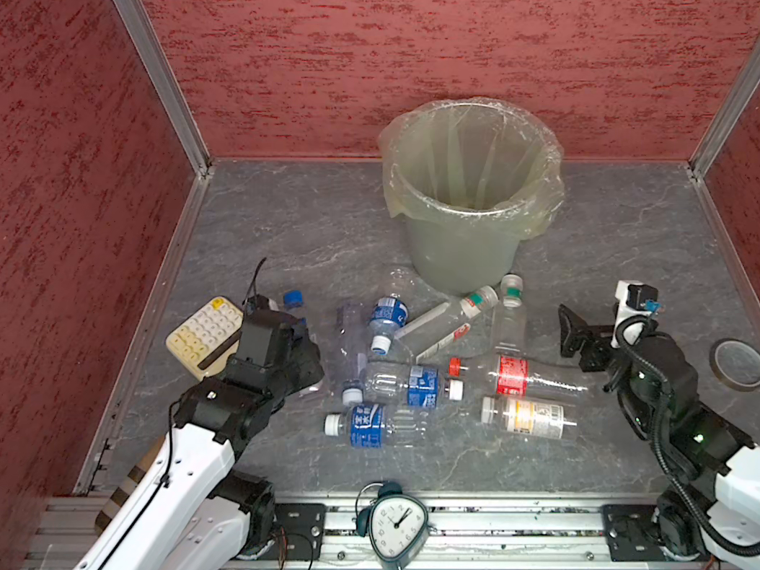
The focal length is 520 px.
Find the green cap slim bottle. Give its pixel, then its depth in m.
(442, 321), 0.967 m
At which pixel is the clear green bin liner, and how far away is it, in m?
(499, 161), 0.979 m
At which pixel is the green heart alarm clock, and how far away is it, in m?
(395, 522), 0.732 m
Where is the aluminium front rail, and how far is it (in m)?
(471, 557), 0.748 m
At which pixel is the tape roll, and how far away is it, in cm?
(737, 360), 93.6 cm
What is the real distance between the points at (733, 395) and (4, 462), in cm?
111.4
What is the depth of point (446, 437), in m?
0.846
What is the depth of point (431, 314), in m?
0.945
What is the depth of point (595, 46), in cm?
102.3
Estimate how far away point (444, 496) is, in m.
0.805
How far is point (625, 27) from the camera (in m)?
0.988
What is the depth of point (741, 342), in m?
0.950
